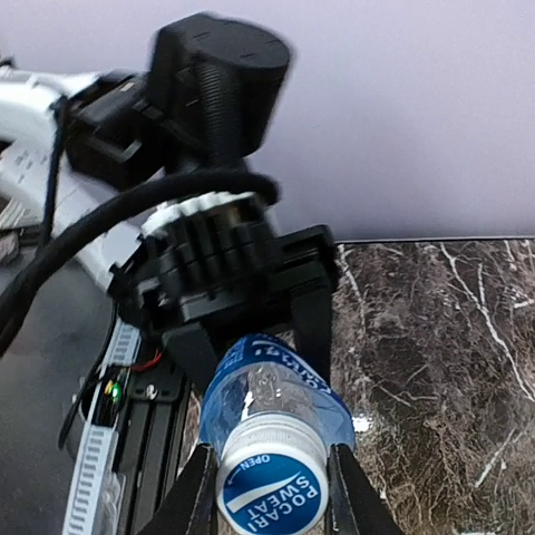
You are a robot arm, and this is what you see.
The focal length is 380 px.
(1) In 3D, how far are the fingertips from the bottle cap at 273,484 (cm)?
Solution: 1.4 cm
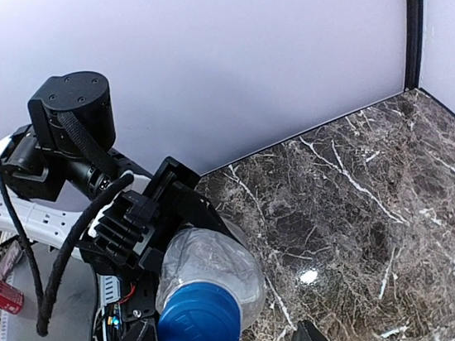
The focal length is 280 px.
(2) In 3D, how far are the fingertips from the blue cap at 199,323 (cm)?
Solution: 1.4 cm
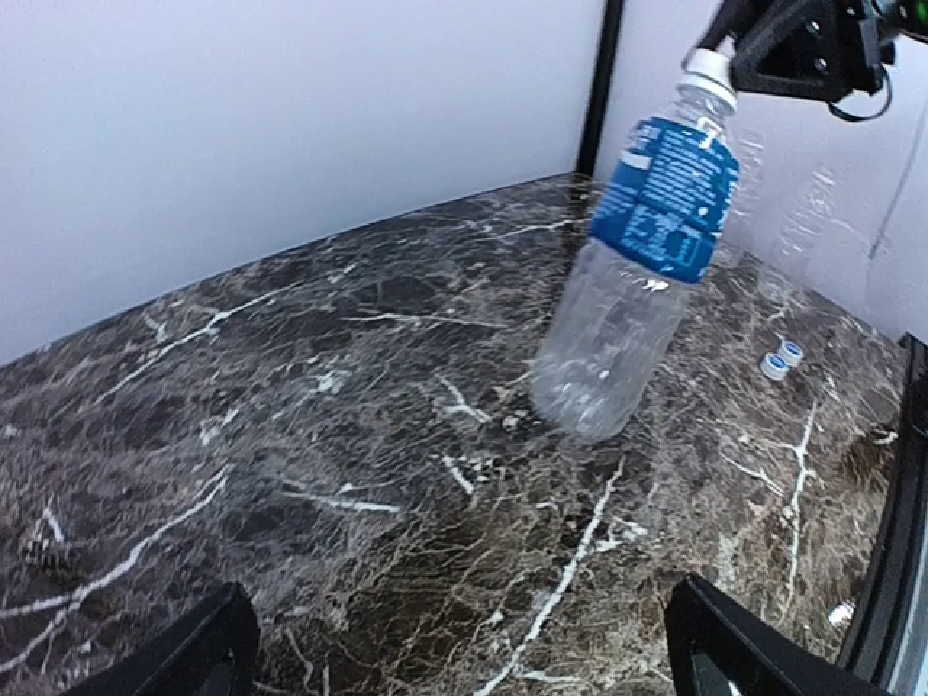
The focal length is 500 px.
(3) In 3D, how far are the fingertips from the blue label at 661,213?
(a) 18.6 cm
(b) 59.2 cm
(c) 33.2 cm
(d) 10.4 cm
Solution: (a)
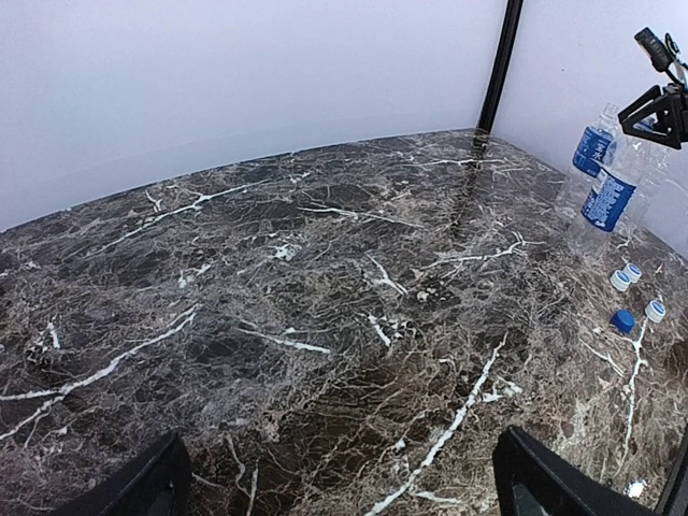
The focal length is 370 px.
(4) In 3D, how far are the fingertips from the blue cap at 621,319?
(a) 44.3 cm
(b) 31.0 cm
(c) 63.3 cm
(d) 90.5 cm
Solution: (a)
